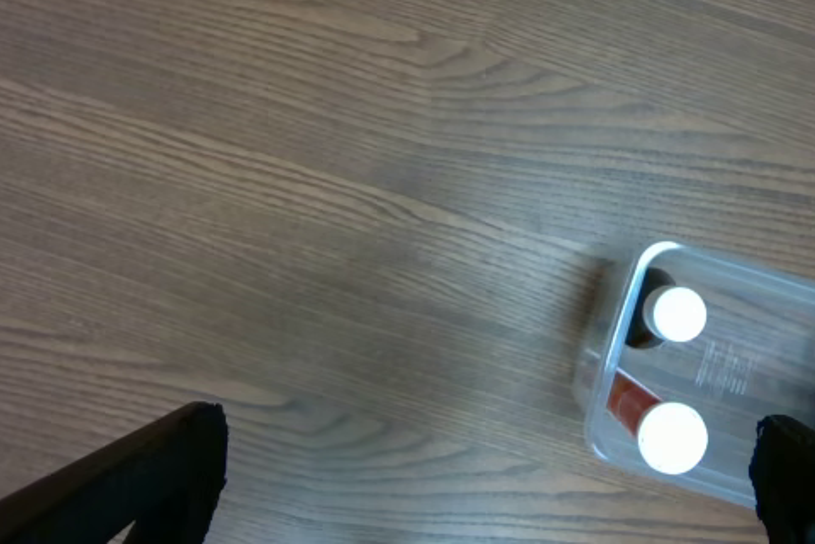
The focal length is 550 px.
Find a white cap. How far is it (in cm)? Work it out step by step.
Location: (673, 432)
Edges: (637, 438), (707, 438)
Span in pixels = 707 - 637 = 70 px
True span ≈ 3.4 cm
Distance from the camera = focal length * true span / span in pixels = 550 * 3.4 / 70 = 26.7 cm
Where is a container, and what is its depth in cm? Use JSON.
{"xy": [751, 371], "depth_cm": 41.4}
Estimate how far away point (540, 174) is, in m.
0.411
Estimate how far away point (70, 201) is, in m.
0.389
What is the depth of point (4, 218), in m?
0.385
